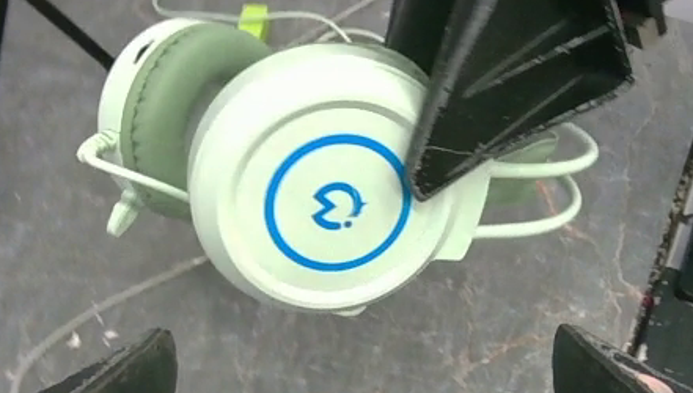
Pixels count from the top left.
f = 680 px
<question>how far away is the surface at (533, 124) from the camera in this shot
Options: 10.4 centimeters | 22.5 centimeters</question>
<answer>22.5 centimeters</answer>
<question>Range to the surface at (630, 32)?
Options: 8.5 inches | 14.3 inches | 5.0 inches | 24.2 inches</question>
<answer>8.5 inches</answer>
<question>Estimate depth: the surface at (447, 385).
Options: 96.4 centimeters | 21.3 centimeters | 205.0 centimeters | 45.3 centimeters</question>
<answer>45.3 centimeters</answer>
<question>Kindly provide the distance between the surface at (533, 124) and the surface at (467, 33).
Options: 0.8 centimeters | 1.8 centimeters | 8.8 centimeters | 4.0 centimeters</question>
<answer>4.0 centimeters</answer>
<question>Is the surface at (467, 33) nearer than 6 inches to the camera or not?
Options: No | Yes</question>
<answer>No</answer>
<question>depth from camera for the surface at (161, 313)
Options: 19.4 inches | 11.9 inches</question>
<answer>19.4 inches</answer>
